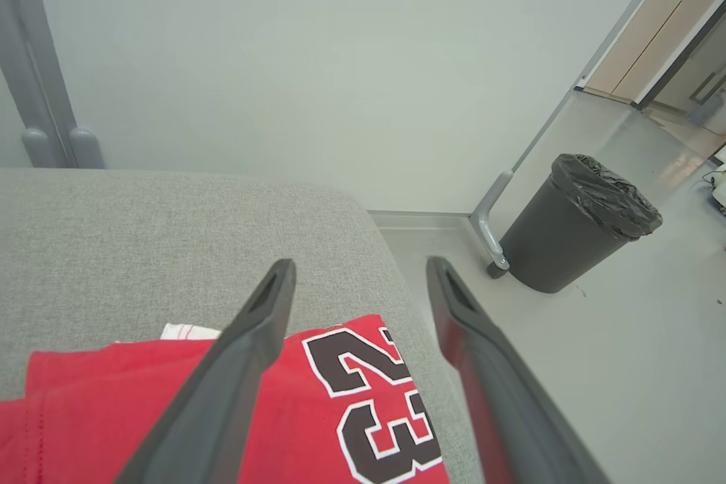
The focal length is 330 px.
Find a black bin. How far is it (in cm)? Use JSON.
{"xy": [577, 222], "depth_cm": 79.6}
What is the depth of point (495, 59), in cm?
65.6
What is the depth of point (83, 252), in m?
0.26
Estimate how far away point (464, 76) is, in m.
0.67
